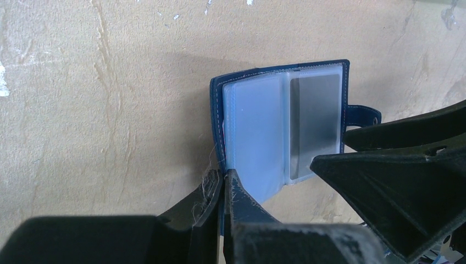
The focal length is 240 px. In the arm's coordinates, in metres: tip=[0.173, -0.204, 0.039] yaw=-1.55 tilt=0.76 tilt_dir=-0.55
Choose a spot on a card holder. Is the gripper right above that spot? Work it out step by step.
Card holder: pixel (280, 110)
Spot straight below the gripper: (207, 160)
Gap right in the image ≈ 0.050 m
Gap up in the image ≈ 0.036 m
Image right, in the arm's axes = (cos(yaw), sin(yaw)) = (cos(-1.55), sin(-1.55)) = (0.021, -1.000)
Image up, in the arm's axes = (-sin(yaw), cos(yaw)) = (1.000, 0.021)
Move = gap right × image right + gap up × image up = 0.050 × (0.021, -1.000) + 0.036 × (1.000, 0.021) = (0.037, -0.049) m
Goal = tip + move = (0.173, -0.204) + (0.037, -0.049) = (0.210, -0.253) m
Distance to move = √(0.037² + (-0.049)²) = 0.061 m
Lined up (within 0.02 m)? 0.061 ≥ 0.02, so no
